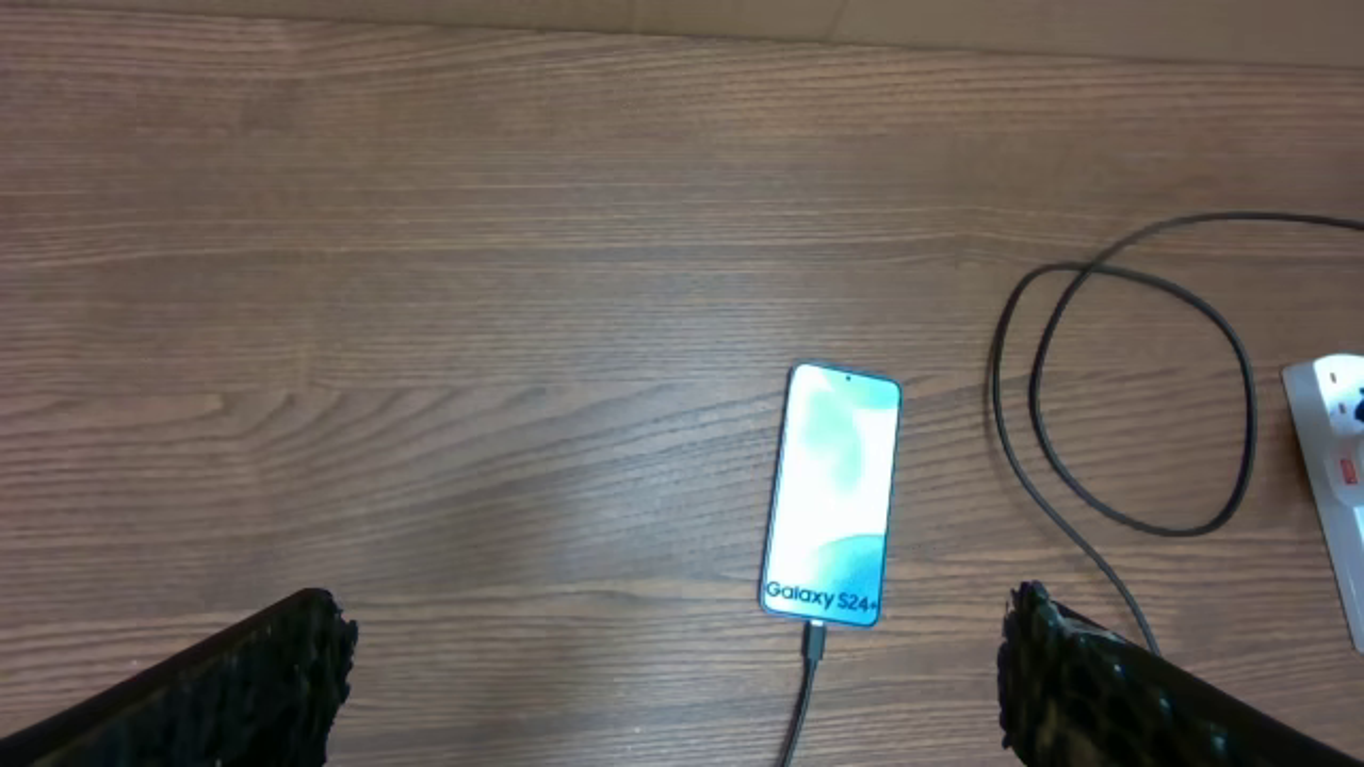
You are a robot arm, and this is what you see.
Operator: Suppose the camera sits at the origin with axes x right, y down, z forward. Where, in m, is the white adapter?
Robot: (0.454, -0.002, 0.486)
Operator: What translation vector, in m, points from the camera to the phone? Axes: x right, y down, z forward.
Robot: (0.101, 0.026, 0.446)
